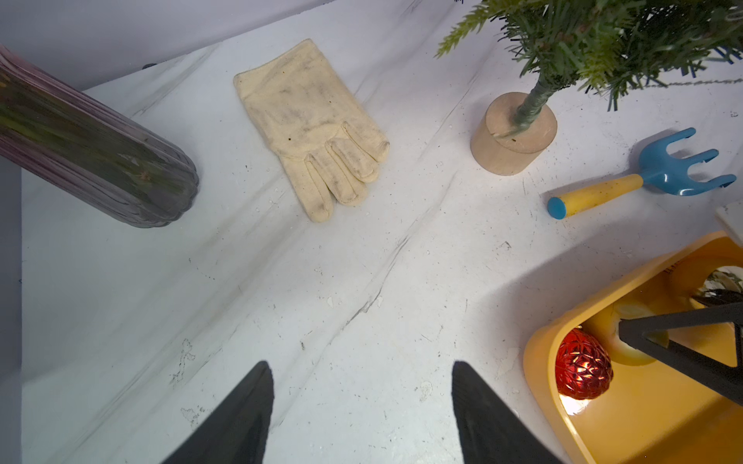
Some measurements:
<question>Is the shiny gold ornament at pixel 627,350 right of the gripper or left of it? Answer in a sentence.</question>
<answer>The answer is right.</answer>
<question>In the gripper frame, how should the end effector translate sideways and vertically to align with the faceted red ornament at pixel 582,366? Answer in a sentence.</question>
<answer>You'd move 7.6 in right and 4.6 in down.</answer>
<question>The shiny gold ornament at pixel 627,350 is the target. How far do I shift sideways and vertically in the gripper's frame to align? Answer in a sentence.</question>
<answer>You'd move 9.4 in right and 4.4 in down.</answer>
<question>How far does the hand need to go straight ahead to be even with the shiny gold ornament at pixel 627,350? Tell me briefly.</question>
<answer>4.0 in in the pointing direction.</answer>
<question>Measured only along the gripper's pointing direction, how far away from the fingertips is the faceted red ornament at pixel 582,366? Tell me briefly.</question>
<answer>3.6 in or so.</answer>
